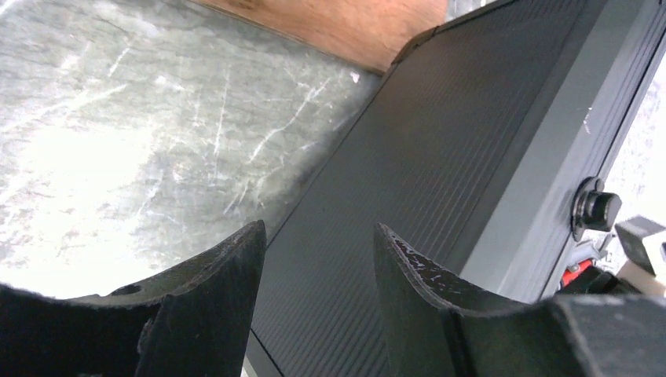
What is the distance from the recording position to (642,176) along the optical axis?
29.31 inches

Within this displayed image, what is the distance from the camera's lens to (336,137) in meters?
0.388

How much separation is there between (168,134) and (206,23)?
4.43 inches

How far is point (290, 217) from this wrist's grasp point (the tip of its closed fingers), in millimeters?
196

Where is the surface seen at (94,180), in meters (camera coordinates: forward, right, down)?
(0.285, -0.202, -0.009)

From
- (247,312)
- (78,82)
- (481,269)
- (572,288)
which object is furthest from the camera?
(572,288)

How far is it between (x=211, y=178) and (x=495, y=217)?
0.838 feet

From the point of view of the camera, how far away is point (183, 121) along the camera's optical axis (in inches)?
12.38

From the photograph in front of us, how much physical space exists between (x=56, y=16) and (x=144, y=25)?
0.061 meters

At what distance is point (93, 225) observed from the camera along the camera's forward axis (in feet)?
0.942

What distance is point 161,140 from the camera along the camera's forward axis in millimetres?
307

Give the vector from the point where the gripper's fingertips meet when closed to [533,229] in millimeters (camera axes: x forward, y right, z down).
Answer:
(20, 107, 2)

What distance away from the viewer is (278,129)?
0.357m

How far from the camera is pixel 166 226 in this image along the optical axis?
313 mm

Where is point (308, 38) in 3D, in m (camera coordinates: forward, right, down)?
(0.356, -0.025, -0.160)

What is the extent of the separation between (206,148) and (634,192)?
88.5 cm

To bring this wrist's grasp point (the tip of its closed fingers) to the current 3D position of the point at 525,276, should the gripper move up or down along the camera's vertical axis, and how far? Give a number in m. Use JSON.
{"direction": "down", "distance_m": 0.026}

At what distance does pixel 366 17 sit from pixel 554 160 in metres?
0.288

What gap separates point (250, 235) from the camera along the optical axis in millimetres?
122

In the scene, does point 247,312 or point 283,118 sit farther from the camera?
point 283,118

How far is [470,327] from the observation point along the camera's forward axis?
4.7cm

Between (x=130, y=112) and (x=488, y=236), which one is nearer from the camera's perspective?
(x=488, y=236)

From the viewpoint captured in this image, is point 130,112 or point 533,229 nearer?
point 533,229

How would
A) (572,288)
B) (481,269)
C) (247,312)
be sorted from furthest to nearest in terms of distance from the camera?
1. (572,288)
2. (481,269)
3. (247,312)

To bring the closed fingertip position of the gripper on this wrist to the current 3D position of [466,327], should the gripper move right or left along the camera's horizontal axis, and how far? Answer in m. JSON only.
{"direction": "right", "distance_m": 0.025}

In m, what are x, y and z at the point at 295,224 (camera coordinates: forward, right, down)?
(0.321, -0.034, 0.032)

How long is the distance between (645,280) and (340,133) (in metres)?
0.317
